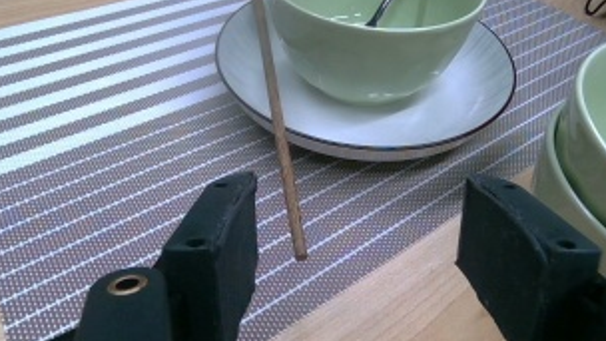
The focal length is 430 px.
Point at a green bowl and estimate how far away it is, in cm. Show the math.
Location: (367, 64)
Edge pixels: (274, 22), (475, 22)
Apparent span = 475 - 274 = 201 px
Real span ~ 10.1 cm
Depth = focal length * real span / apparent span = 430 * 10.1 / 201 = 21.6 cm
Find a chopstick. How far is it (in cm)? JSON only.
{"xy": [284, 138], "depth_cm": 19.8}
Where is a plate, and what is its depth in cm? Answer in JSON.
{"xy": [409, 128], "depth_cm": 25.3}
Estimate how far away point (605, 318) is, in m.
0.066
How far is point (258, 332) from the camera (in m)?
0.176
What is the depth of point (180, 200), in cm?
21.8
